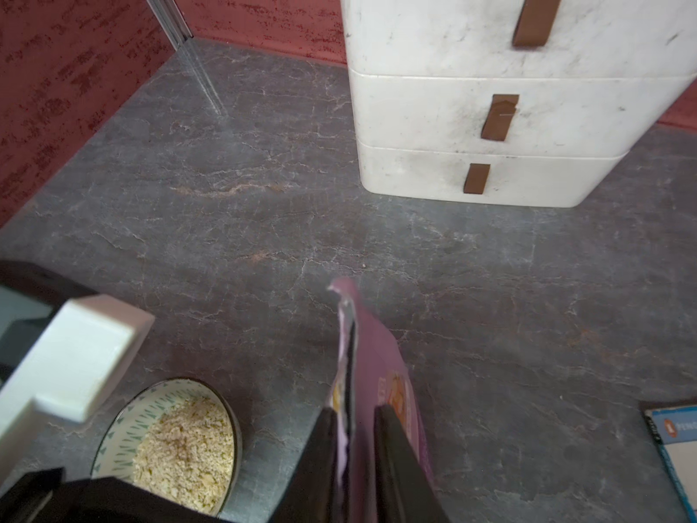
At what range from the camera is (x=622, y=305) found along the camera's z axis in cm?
29.3

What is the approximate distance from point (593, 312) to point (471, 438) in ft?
0.56

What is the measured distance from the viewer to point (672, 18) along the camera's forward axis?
0.18 metres

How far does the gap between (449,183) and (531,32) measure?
15.9 cm

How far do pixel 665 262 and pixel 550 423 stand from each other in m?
0.21

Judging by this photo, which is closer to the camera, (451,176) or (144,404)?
(144,404)

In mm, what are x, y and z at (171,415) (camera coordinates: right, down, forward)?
(-158, 128, 267)

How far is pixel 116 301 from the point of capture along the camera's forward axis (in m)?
0.10

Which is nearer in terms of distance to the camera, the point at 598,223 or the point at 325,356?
the point at 325,356

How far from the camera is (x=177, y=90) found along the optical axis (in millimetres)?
525

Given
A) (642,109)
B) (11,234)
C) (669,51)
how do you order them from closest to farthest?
(669,51), (642,109), (11,234)

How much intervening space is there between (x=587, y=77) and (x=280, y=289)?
332mm

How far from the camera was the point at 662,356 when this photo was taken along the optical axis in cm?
27.1

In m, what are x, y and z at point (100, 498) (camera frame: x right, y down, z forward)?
(-0.095, 0.084, 0.115)

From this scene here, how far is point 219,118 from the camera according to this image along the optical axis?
1.577ft

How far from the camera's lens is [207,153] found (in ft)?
1.48

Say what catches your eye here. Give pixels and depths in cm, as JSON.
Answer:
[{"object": "breakfast bowl", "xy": [145, 408], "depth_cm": 25.9}, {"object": "white foam drawer box", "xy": [504, 114], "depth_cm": 24.9}]

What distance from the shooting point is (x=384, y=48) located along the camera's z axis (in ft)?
0.74
